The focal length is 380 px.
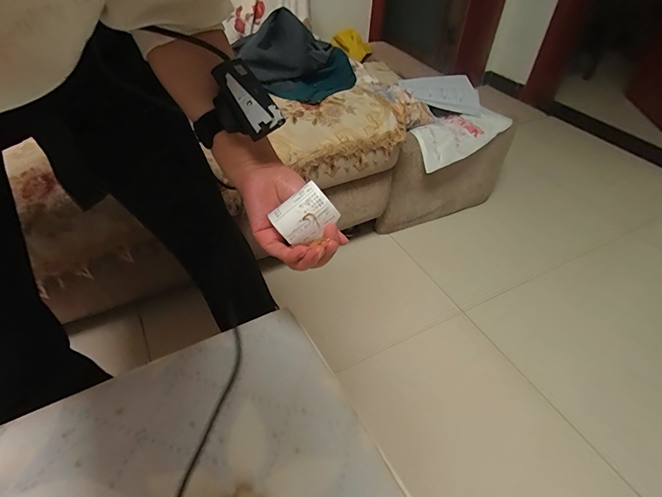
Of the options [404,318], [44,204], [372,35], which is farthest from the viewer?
[372,35]

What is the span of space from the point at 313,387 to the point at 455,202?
1096mm

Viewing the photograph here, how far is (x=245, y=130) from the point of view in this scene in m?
0.35

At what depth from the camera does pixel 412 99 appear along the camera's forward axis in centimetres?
113.0

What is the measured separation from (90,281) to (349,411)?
650 mm

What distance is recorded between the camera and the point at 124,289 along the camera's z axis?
91.6 cm

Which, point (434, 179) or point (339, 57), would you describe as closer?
point (339, 57)

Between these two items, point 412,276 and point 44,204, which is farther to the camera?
point 412,276

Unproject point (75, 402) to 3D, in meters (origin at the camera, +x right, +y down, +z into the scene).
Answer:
(-0.277, 0.166, 0.408)

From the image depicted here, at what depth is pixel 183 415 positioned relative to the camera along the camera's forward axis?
1.340 ft

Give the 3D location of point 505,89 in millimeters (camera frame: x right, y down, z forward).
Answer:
(1061, -964, 2294)

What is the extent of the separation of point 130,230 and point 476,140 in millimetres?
993

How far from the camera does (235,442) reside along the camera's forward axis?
1.279ft

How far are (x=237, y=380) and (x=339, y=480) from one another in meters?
0.15

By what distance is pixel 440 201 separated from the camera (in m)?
1.34

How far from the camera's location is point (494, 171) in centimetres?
134.2

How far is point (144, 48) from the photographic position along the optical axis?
36.0cm

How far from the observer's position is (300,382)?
436 millimetres

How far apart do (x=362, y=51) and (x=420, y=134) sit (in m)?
0.66

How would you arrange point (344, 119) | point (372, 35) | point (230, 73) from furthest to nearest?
point (372, 35) > point (344, 119) > point (230, 73)

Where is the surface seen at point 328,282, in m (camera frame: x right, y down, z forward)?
(-0.008, 0.119, 1.345)

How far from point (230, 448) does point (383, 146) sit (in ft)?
2.49

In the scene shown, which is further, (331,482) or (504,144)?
(504,144)
